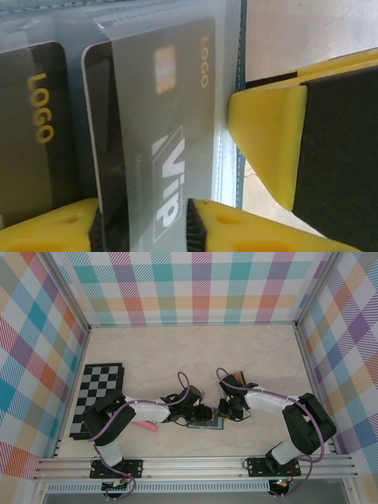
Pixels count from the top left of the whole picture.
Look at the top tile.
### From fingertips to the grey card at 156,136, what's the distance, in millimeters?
About 21 mm from the grey card at 156,136.

